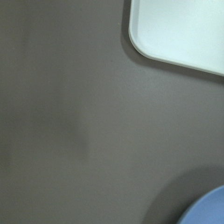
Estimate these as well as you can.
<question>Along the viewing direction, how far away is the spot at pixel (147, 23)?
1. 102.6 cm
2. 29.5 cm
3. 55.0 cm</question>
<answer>2</answer>
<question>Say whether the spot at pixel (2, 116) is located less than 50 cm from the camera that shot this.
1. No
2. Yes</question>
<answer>2</answer>
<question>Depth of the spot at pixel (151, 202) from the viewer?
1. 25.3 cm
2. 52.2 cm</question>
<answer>1</answer>
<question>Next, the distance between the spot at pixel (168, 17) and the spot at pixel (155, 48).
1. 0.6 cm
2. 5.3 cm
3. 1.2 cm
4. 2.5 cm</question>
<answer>2</answer>
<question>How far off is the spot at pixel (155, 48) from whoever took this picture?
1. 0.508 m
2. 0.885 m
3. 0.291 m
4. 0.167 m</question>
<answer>3</answer>
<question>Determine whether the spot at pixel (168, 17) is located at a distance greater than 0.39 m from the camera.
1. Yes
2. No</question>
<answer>2</answer>
